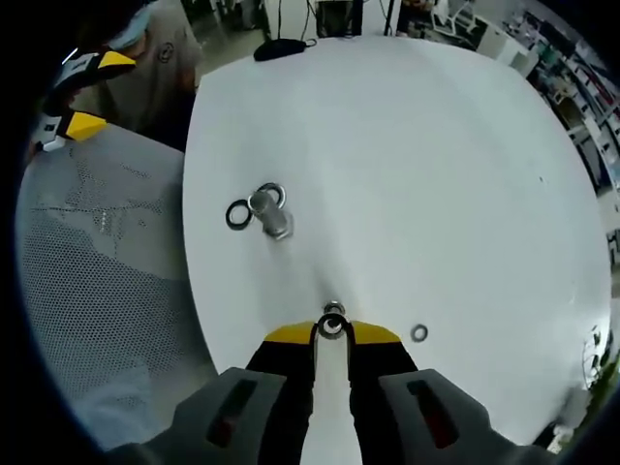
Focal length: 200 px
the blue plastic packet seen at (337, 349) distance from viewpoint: Not in view.
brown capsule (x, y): Brown capsule not found.
lens-to-point at (174, 357) distance: 0.170 m.
loose small washer (x, y): (418, 332)
camera range to the point at (330, 378): 0.169 m.
